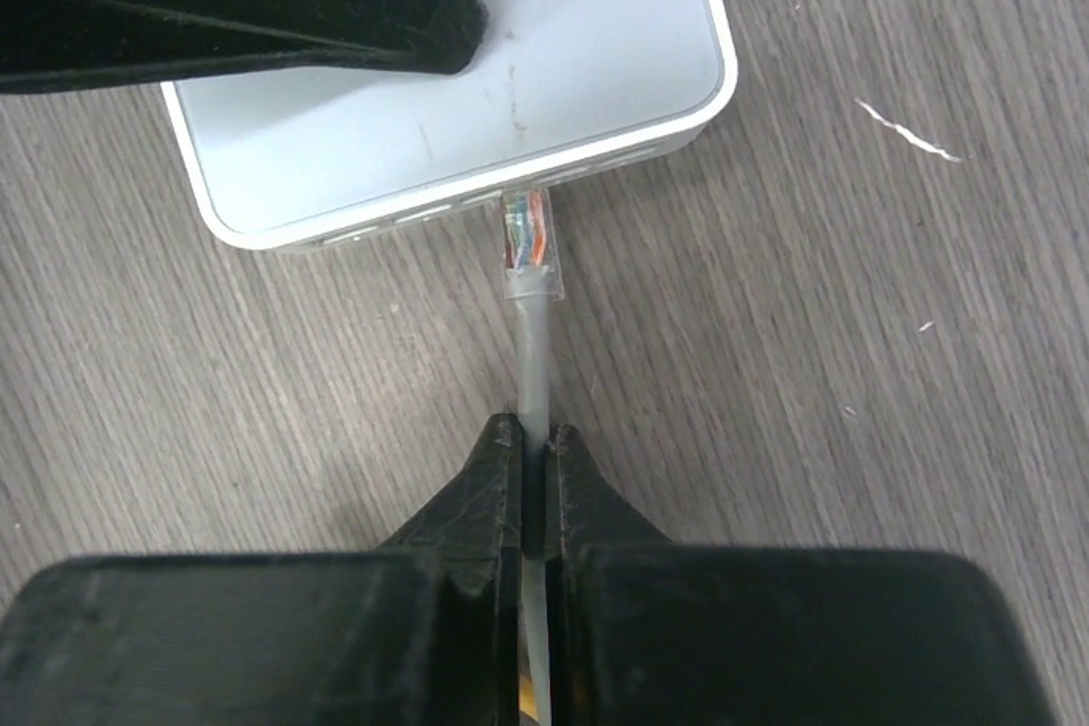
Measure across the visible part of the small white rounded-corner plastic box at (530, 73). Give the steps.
Actual size ≈ 10.1 cm
Endpoints: (188, 168), (725, 19)
Apparent size = sqrt((725 - 188)^2 + (168 - 19)^2) = 557 px
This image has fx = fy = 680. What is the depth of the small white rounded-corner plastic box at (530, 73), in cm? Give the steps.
Depth = focal length * actual size / apparent size = 680 * 10.1 / 557 = 12.3 cm
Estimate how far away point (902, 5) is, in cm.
14.3
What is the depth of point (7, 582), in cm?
15.6
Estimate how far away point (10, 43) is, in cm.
7.8
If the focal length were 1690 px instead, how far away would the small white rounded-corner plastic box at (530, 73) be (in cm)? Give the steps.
Depth = focal length * actual size / apparent size = 1690 * 10.1 / 557 = 30.6 cm
